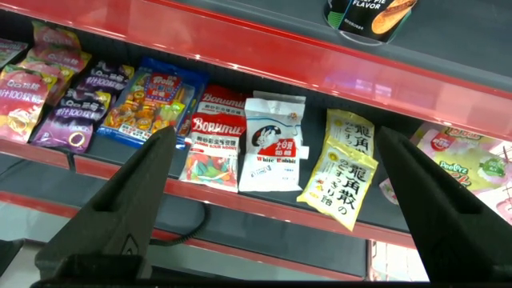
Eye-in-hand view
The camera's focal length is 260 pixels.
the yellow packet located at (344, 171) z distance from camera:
24.4 in
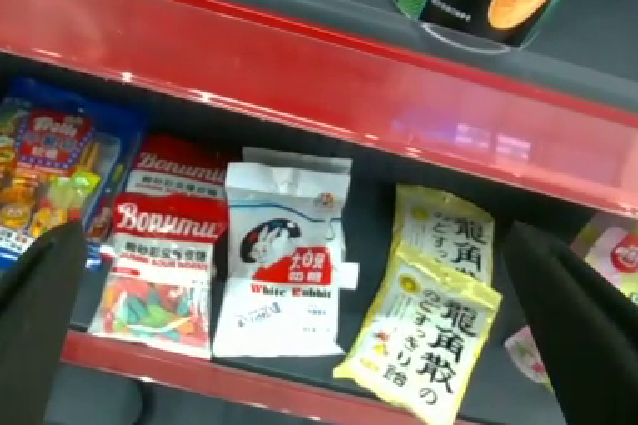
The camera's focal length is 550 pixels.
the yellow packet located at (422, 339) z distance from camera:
23.8 in
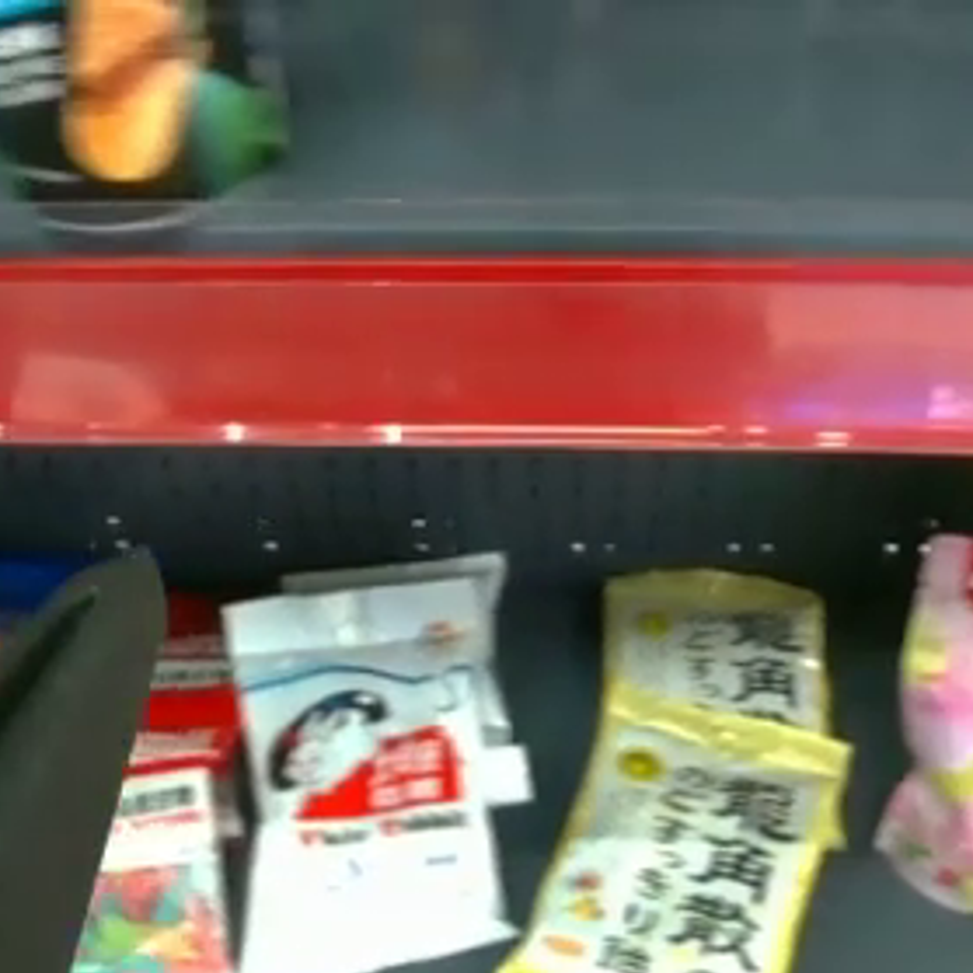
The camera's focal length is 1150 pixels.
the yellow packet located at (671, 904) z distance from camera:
22.8 in
